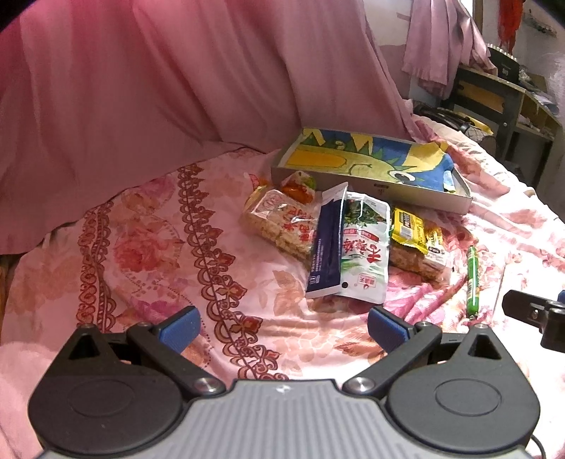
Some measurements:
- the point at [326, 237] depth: 0.315 m
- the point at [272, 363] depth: 0.221 m
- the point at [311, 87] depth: 0.556 m
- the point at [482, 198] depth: 0.441 m
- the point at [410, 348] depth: 0.075 m
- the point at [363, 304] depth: 0.272 m
